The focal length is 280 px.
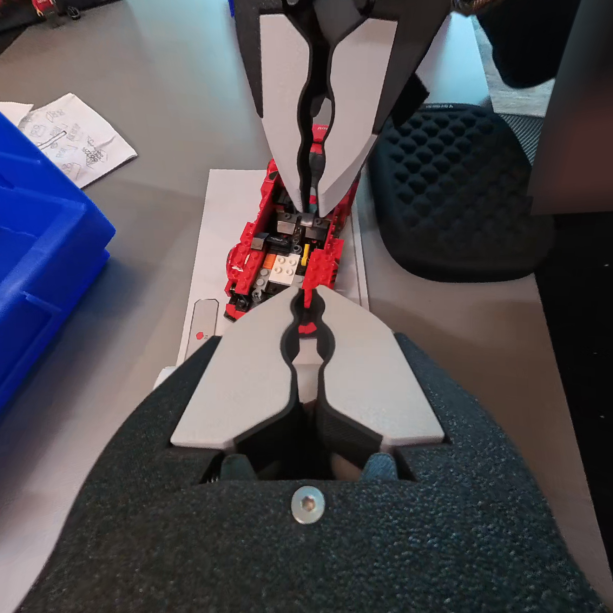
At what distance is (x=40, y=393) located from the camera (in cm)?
17.6

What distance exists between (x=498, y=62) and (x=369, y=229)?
7.55 inches

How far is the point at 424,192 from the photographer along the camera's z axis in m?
0.216

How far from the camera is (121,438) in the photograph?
0.065 metres

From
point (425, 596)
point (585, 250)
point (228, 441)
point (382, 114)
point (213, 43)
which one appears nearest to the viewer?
point (425, 596)

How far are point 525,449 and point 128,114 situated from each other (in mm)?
433

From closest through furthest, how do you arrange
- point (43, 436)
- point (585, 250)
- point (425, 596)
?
1. point (425, 596)
2. point (43, 436)
3. point (585, 250)

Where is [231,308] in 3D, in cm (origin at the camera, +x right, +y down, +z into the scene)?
(-5.0, 0.1, 18.7)

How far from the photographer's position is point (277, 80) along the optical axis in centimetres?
14.5

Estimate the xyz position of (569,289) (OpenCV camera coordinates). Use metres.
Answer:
(0.180, -0.011, 0.192)

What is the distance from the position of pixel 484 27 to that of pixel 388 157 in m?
0.124

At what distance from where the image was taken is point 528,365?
0.584 feet

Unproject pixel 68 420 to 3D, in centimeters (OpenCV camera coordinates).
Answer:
(-14.2, 6.8, 16.9)

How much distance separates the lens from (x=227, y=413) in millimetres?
70

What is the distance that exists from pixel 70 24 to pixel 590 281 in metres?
0.637

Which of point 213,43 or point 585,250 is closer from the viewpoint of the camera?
point 585,250

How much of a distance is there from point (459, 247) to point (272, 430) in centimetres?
18.5

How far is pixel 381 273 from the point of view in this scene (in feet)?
0.683

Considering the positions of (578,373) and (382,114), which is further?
(578,373)

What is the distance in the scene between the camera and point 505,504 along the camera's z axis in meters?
0.052

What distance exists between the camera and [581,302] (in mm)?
186

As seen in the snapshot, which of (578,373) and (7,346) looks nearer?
(7,346)

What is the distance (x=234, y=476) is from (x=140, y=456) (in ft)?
0.072
